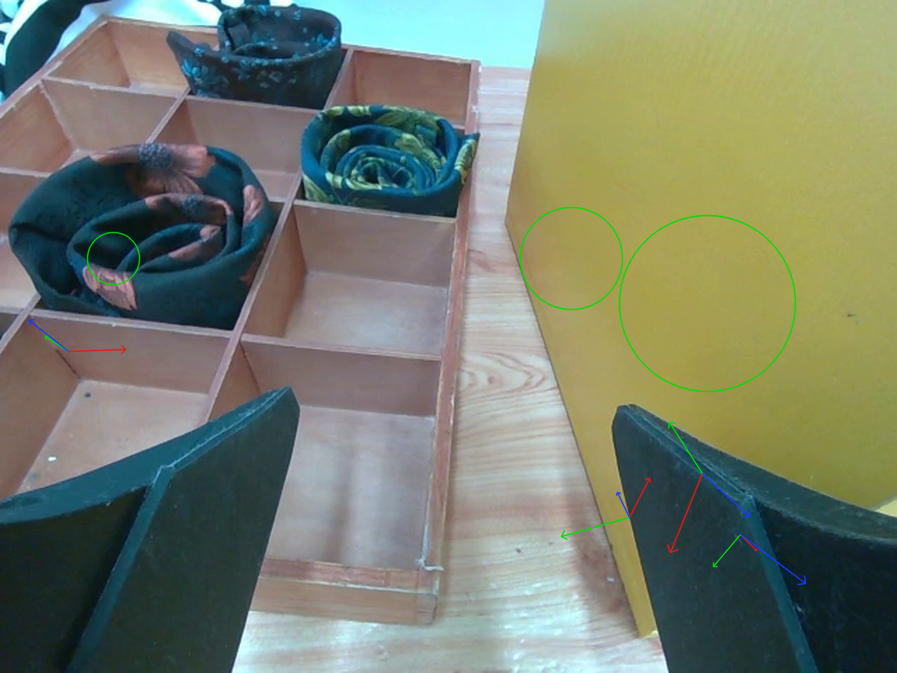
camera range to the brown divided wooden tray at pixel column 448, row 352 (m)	0.222
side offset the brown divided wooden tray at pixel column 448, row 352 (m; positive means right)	-0.004
